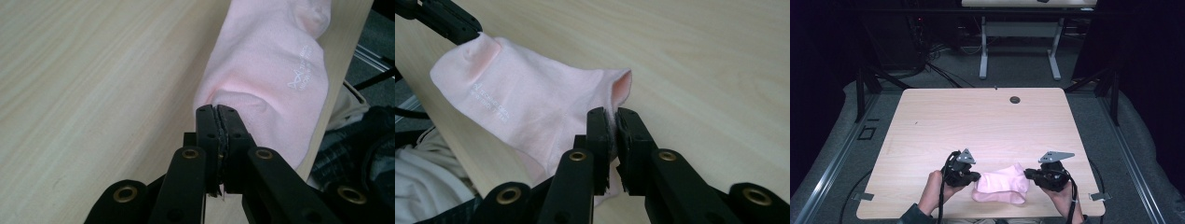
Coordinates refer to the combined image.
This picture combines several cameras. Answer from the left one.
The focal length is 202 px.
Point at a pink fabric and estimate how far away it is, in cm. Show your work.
Position in the image: (274, 70)
Edge pixels: (215, 48), (327, 89)
Span in the image = √((327 − 215)² + (89 − 48)²) = 119 px
Physical span ≈ 7.2 cm
Depth = focal length × physical span / span in the image = 202 × 7.2 / 119 = 12.2 cm
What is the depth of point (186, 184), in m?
0.058
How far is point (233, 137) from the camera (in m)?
0.080
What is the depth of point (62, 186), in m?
0.157
